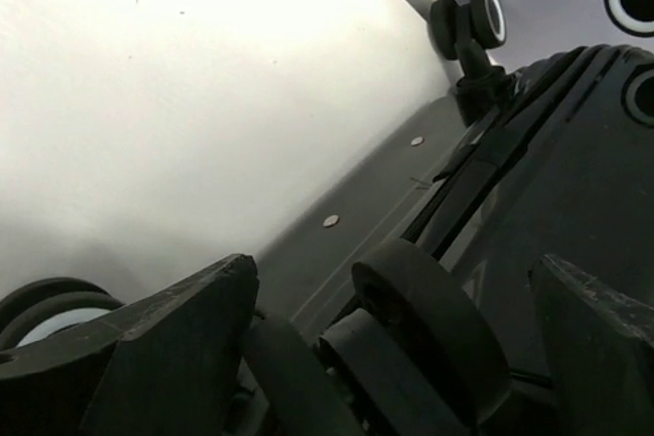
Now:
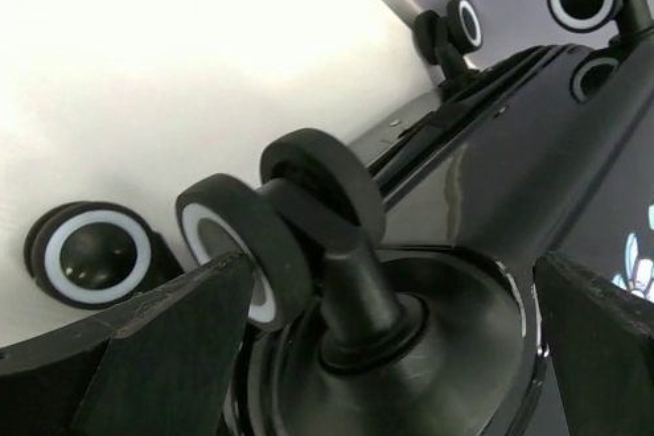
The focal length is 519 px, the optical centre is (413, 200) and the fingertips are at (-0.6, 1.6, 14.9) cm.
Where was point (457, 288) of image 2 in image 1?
out of view
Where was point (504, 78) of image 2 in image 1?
[553, 92]
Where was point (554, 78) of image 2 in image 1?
[614, 96]
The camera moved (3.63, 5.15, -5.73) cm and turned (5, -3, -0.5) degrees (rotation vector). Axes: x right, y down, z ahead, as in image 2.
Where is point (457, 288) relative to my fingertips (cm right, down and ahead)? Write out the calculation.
In image 1: out of view, so can't triangulate
Estimated depth: about 18.9 cm
Right of the camera = (x - centre x) * depth / focal length = (457 - 413) * 18.9 / 519 = 1.6 cm
Down from the camera = (y - centre y) * depth / focal length = (288 - 200) * 18.9 / 519 = 3.2 cm
Offset = (right, down, depth) - fingertips = (1.6, 3.2, 18.9) - (-0.6, 1.6, 14.9) = (2.2, 1.6, 4.0) cm
Between the fingers? no
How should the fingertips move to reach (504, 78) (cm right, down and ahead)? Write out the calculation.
In image 1: (553, 92)
Lens distortion: small
Corrected for the turn = (553, 92) rotated by (-5, 3, 0.5) degrees = (581, 139)
Parallax in x = 581 - 504 = 77 px
Pixels from centre = 581 - 413 = 168 px
Depth = (focal length * move right - pixels from centre * move ahead) / parallax = (519 * 3.63 - 168 * (-5.73)) / 77 = (1883.97 - (-962.64)) / 77 = 2846.61 / 77 = 37.0 cm
Right of the camera = (x - centre x) * depth / focal length = (504 - 413) * 37.0 / 519 = 6.5 cm
Down from the camera = (y - centre y) * depth / focal length = (78 - 200) * 37.0 / 519 = -8.7 cm
Offset = (right, down, depth) - fingertips = (6.5, -8.7, 37.0) - (-0.6, 1.6, 14.9) = (7.1, -10.3, 22.1) cm
Between the fingers? no
